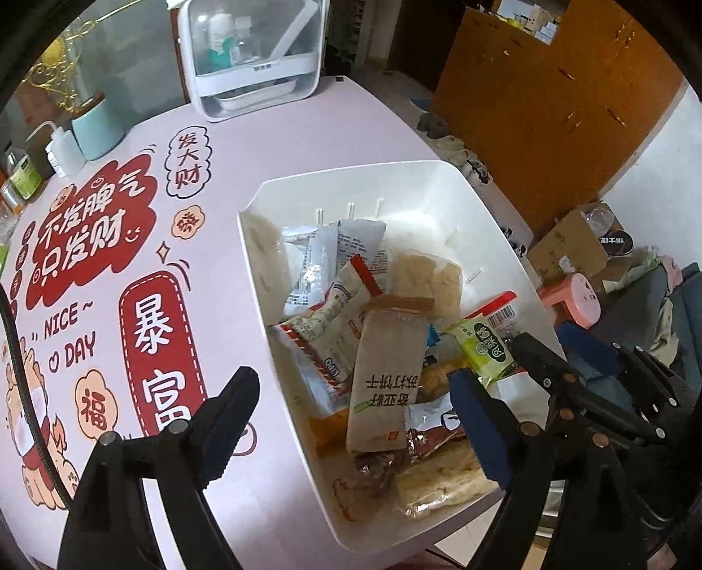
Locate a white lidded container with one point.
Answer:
(255, 53)

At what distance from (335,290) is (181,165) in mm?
371

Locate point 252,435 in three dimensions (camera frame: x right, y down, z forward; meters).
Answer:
(-0.092, 0.139, 0.218)

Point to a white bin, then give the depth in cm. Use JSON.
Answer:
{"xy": [353, 174], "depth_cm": 26.6}

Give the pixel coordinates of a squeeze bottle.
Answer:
(62, 151)

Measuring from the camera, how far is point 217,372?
240 mm

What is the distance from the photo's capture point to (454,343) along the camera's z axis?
0.815 feet

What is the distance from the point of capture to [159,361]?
0.232 meters

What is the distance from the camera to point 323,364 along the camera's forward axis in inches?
7.19

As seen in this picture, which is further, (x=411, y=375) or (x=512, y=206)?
(x=512, y=206)

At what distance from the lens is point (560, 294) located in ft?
3.248

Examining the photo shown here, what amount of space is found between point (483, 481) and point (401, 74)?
10.983 feet

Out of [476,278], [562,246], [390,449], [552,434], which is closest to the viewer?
[552,434]

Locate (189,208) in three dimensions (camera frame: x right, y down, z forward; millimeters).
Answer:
(-219, -107, 322)

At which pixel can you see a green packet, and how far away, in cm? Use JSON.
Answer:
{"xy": [486, 348], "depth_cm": 22.7}

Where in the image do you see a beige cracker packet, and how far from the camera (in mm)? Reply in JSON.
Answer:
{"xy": [385, 366], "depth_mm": 193}

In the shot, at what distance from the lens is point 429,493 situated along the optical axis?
146 mm

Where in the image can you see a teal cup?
(98, 127)

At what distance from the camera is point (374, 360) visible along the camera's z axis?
19.0 centimetres

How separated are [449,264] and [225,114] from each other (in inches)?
18.78

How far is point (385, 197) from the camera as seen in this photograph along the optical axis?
1.031 feet

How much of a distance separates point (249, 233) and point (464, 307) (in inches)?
9.69

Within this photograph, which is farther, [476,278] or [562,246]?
[562,246]
